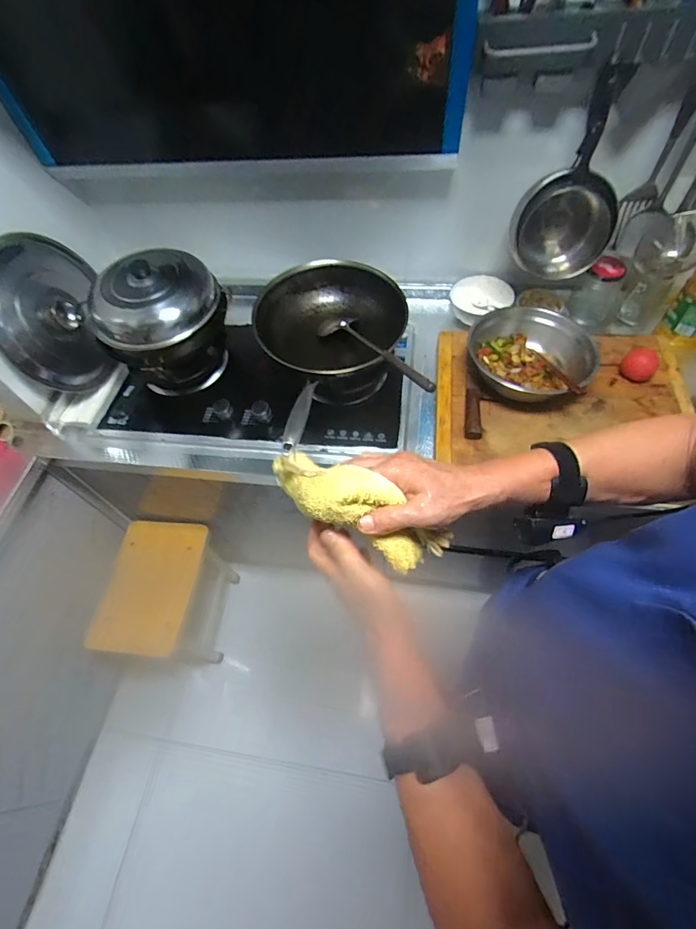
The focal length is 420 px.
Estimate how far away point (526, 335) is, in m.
0.833
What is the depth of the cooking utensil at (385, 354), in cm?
85.8
